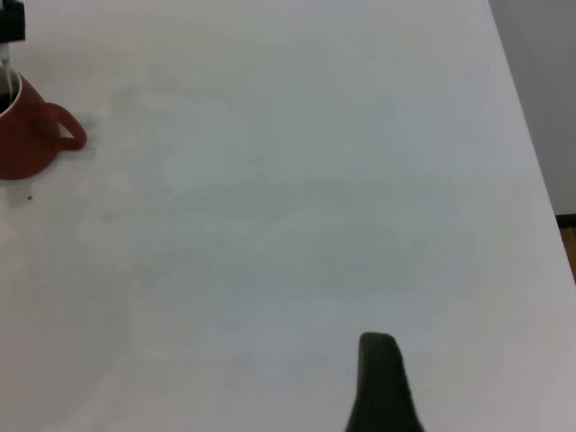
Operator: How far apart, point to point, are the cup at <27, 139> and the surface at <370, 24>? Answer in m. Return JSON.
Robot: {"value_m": 0.415}
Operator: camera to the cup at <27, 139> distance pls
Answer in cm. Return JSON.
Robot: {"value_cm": 53.2}
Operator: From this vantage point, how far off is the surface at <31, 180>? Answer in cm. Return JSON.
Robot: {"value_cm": 57.1}
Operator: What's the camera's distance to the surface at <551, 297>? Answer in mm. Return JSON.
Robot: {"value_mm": 506}
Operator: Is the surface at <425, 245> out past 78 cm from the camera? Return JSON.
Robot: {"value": false}
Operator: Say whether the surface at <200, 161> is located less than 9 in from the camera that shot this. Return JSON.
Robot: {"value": false}
